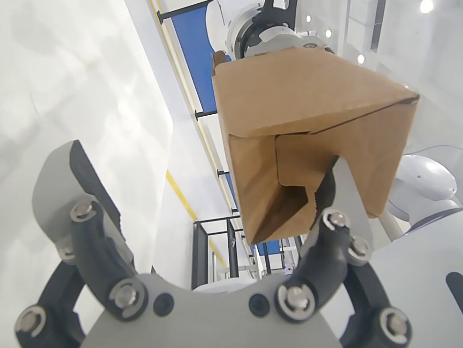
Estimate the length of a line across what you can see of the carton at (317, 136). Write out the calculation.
True size ~ 7.9 cm
Opposite edges: (226, 156), (414, 115)
Apparent size = sqrt((414 - 226)**2 + (156 - 115)**2) = 192 px
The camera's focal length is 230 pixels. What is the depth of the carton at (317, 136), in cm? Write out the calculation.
Distance from the camera = focal length * true size / apparent size = 230 * 7.9 / 192 = 9.5 cm
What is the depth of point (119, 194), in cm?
32.7
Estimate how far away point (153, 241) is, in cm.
40.9
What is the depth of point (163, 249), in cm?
173.7
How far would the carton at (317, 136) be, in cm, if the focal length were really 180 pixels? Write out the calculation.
Distance from the camera = focal length * true size / apparent size = 180 * 7.9 / 192 = 7.4 cm
